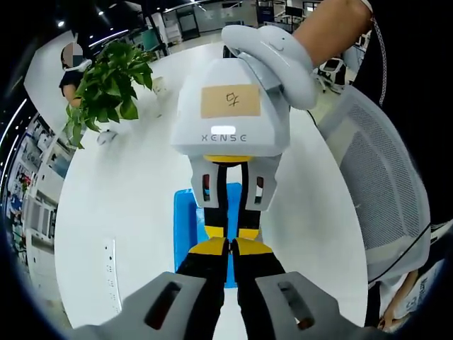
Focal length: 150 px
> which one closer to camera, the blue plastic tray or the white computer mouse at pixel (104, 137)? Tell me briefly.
The nearer one is the blue plastic tray.
